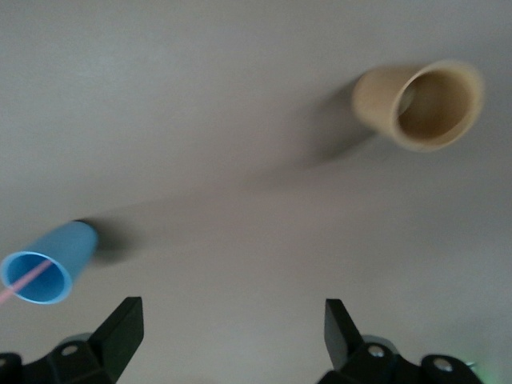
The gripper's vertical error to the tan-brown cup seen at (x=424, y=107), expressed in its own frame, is 14 cm up.
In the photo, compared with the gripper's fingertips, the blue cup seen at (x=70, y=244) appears higher.
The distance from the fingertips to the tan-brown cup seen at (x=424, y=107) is 33 cm.
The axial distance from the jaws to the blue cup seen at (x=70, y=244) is 24 cm.
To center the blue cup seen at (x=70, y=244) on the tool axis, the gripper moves 24 cm left and 4 cm down.
